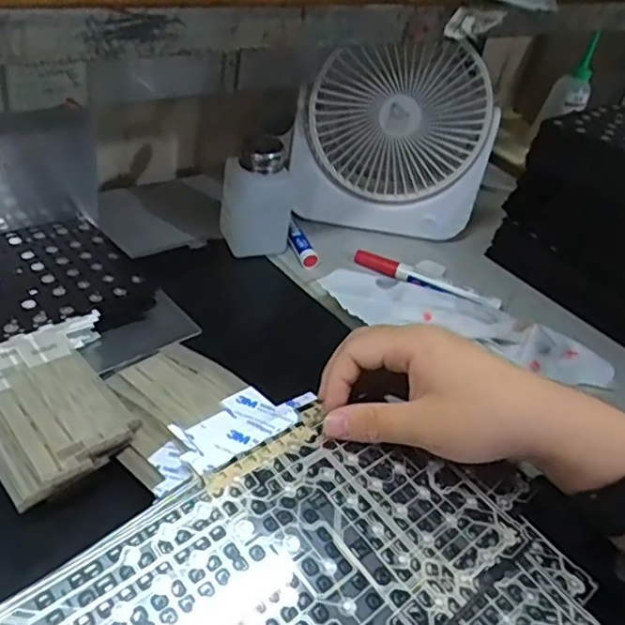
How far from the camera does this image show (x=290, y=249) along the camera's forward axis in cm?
58.4

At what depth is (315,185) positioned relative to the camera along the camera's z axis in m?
0.614

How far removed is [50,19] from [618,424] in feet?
1.105

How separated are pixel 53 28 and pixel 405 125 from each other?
0.361 metres

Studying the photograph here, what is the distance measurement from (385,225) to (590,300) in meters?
0.211

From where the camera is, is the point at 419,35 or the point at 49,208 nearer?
the point at 419,35

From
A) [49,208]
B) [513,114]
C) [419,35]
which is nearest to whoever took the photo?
[419,35]

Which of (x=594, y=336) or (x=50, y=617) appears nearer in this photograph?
(x=50, y=617)

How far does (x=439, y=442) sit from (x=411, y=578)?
71mm

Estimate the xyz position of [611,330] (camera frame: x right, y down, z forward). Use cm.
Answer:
(27.4, 1.7, 55.9)

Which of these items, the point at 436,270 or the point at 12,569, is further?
the point at 436,270

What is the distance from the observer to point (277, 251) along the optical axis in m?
0.578

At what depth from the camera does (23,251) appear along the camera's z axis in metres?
0.489

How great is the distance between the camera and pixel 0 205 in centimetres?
52.5

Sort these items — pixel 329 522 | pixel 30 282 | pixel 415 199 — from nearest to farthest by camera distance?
pixel 329 522
pixel 30 282
pixel 415 199

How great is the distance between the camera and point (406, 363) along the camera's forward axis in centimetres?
33.8

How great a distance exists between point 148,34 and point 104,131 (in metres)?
0.351

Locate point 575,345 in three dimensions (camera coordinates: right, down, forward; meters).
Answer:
(0.229, 0.029, 0.531)

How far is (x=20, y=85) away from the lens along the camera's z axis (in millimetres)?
450

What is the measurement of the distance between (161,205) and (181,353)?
275 mm

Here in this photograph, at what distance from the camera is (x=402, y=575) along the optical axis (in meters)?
0.294

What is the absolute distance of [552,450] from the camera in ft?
1.031

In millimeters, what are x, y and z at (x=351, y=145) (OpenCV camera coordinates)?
(39, -166, 609)
